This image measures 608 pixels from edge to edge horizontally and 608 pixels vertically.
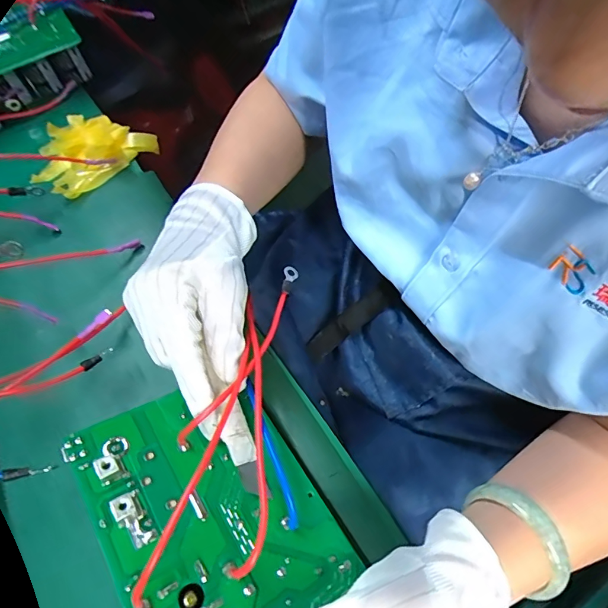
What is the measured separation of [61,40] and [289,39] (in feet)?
0.851

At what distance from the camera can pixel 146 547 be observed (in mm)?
210

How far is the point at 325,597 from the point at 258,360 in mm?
132

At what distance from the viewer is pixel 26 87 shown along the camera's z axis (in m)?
0.454

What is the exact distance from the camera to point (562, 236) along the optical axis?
23.0cm

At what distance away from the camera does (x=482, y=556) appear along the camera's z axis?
23.3cm

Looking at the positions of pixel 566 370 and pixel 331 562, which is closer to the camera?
pixel 331 562

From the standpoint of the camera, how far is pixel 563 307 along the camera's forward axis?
0.770 feet

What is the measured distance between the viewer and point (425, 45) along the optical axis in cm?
25.2

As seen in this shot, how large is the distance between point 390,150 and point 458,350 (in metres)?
0.158

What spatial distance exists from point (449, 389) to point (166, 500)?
0.858 feet

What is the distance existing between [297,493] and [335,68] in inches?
11.19

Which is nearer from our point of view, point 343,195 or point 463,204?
point 463,204

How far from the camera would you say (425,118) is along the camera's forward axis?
10.28 inches

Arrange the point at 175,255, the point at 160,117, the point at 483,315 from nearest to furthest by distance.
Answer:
the point at 175,255 → the point at 483,315 → the point at 160,117

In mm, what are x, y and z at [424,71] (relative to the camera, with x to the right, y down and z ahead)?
(74, -143, 258)

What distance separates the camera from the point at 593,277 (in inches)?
8.56

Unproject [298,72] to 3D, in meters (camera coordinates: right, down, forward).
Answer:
(-0.004, -0.191, 0.345)

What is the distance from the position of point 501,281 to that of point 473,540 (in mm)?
156

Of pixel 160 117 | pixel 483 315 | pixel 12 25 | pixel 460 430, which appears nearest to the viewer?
pixel 483 315

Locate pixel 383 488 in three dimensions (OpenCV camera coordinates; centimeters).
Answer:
(7.2, 16.6, 37.8)

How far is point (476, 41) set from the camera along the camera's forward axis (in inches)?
7.94

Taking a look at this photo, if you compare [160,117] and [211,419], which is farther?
[160,117]
